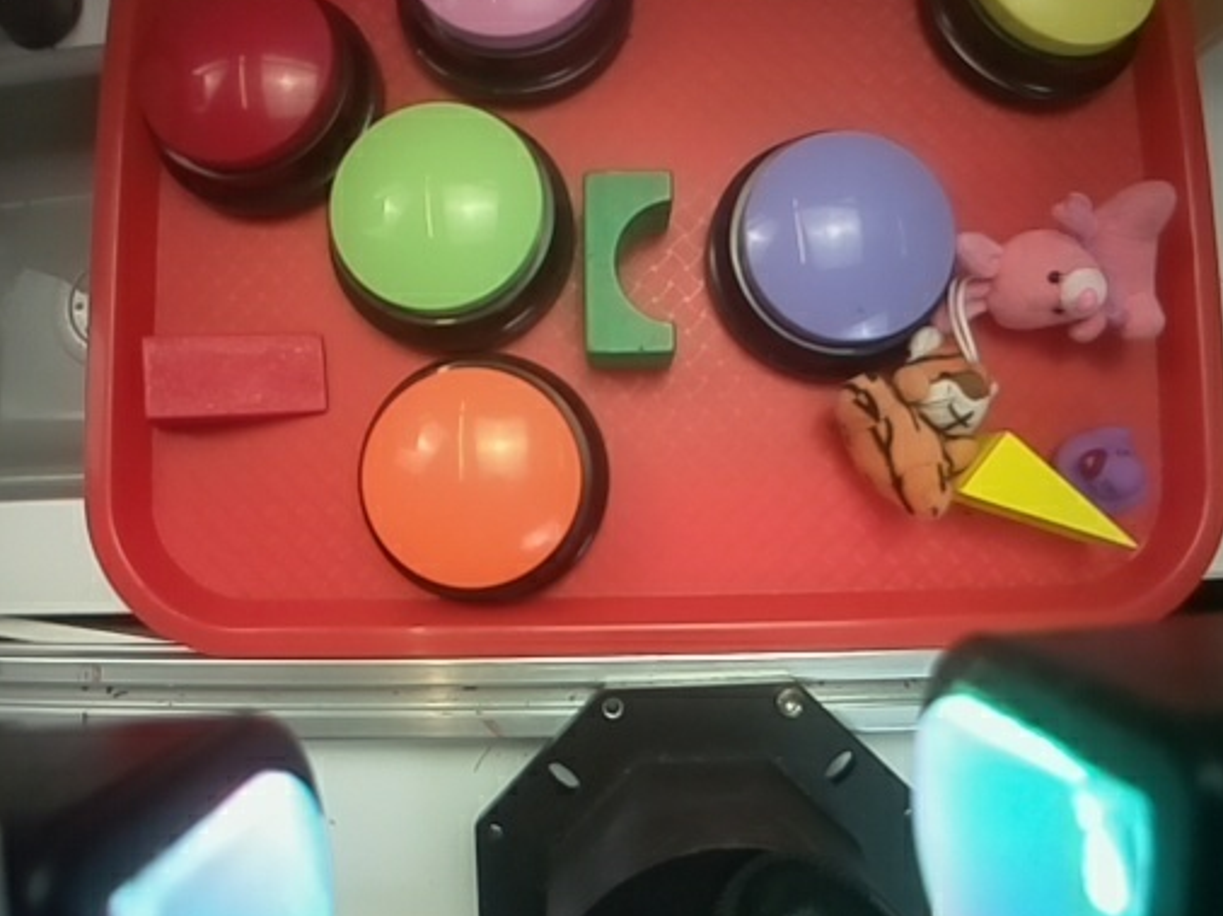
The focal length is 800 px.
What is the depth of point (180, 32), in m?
0.267
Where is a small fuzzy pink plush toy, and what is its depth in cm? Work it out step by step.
Position in the image: (1084, 274)
Endpoints: (1067, 199), (1067, 325)
Size in pixels = 325 - 199 = 126 px
Physical size ≈ 4.2 cm
Distance = focal length · physical size / size in pixels = 800 · 4.2 / 126 = 26.7 cm
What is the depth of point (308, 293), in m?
0.293
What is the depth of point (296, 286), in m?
0.293
